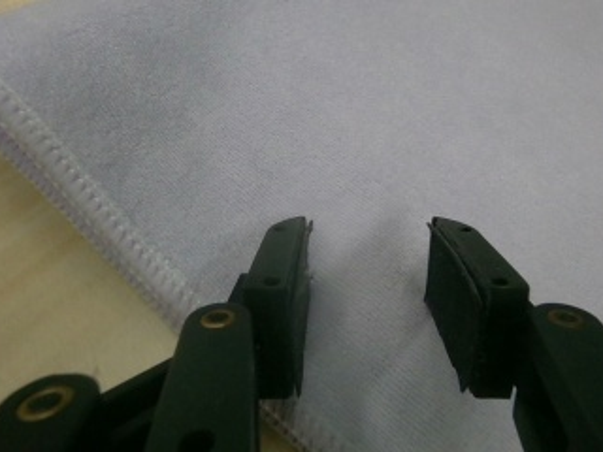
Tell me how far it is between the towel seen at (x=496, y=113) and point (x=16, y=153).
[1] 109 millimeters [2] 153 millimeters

2

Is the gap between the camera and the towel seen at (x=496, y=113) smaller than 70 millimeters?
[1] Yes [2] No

2

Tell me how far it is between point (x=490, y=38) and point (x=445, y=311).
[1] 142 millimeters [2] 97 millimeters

1

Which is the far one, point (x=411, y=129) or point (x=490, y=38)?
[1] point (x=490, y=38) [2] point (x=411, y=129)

1

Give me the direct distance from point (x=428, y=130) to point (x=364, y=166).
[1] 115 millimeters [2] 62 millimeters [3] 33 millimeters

3

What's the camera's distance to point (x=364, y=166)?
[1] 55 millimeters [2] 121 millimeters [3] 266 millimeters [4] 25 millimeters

2

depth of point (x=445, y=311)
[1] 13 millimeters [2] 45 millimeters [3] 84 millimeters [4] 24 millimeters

3

